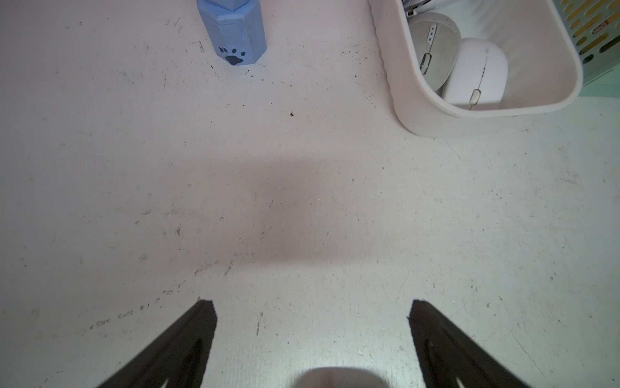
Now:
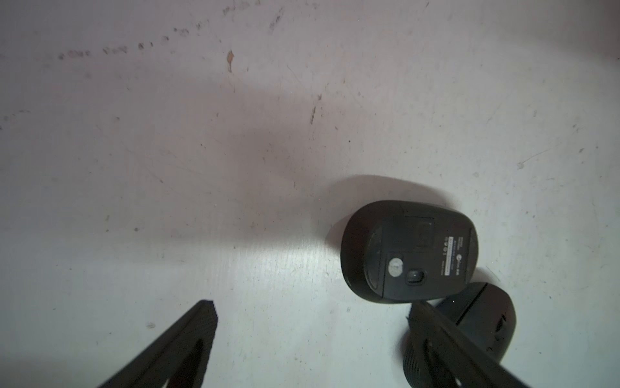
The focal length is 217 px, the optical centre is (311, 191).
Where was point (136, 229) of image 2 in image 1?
out of view
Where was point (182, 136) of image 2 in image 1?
hidden
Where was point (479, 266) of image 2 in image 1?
out of view
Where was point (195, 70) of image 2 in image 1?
[176, 314]
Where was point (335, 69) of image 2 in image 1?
[271, 290]
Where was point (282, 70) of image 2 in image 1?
[234, 300]
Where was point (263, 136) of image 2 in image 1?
[223, 353]
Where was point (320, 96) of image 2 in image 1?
[262, 312]
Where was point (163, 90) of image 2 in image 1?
[153, 334]
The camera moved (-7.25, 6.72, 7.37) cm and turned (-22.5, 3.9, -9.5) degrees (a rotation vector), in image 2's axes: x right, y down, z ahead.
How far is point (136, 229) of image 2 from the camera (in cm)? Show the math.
In image 1: out of view, so can't triangulate
Depth by eye ≈ 13.4 cm
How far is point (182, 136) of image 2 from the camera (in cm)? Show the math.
In image 1: hidden, so can't triangulate
Depth by eye ≈ 13.0 cm
